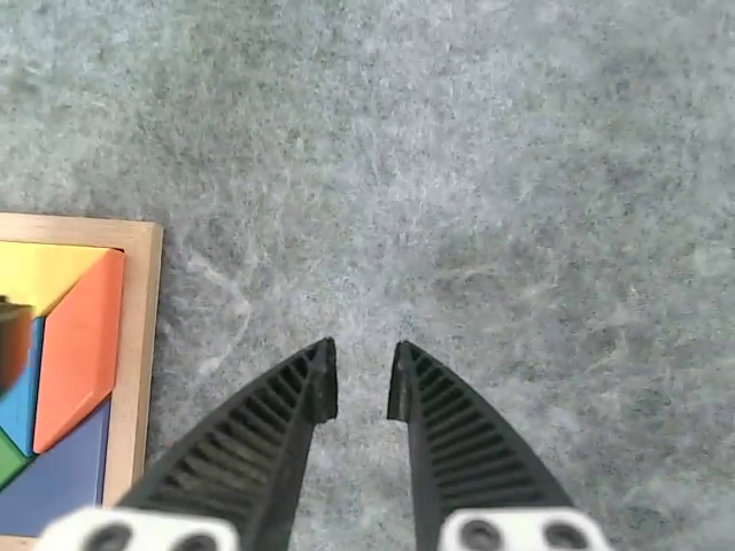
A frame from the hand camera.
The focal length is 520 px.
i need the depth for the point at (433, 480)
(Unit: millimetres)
The depth is 88 millimetres.
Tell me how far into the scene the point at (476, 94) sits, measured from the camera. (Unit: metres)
Roughly 0.196 metres from the viewpoint.
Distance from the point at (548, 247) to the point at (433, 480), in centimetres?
approx 12.6 centimetres
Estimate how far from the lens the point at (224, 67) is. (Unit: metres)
Close to 0.199 metres.
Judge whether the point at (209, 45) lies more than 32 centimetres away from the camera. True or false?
False.
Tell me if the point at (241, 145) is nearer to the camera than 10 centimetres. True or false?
False.
